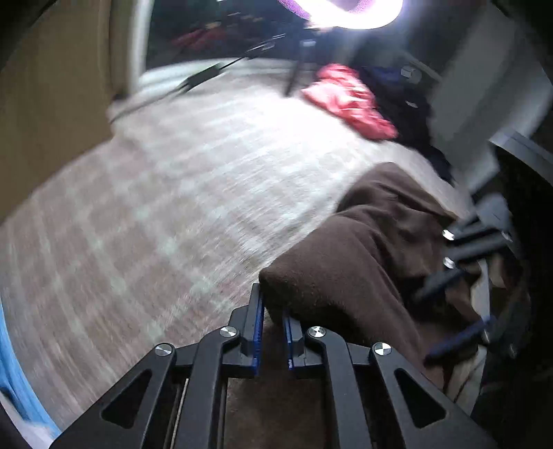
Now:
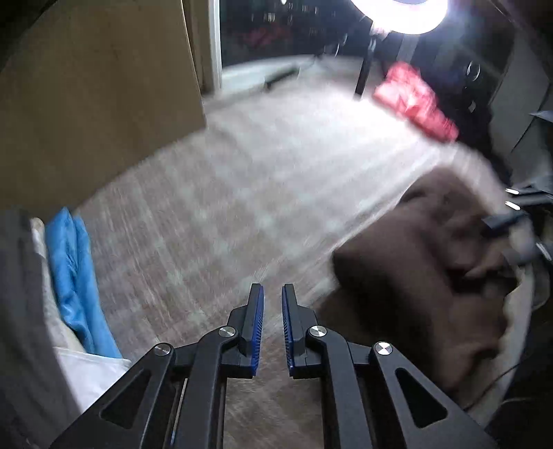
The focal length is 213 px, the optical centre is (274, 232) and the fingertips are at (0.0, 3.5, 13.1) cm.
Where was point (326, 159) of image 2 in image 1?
[245, 165]
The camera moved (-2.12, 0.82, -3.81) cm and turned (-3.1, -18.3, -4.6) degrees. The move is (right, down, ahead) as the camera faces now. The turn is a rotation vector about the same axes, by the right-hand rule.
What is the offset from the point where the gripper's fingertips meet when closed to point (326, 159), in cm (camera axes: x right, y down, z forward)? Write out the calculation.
In image 1: (245, 165)
Lens distortion: small
With the camera's turn undone = (245, 165) rotated by (3.1, 18.3, 4.6) degrees = (320, 152)
Disparity in y = 152 - 159 = -7 px, too small to triangulate
Depth by eye ≈ 25.2 cm
Right of the camera ≈ 6.6 cm
Down from the camera ≈ -9.3 cm
Offset = (right, down, depth) - fingertips = (6.6, -9.3, 25.2) - (0.0, 3.5, 13.1) = (6.6, -12.8, 12.1) cm
If I closed now, would that point be between the fingertips? no
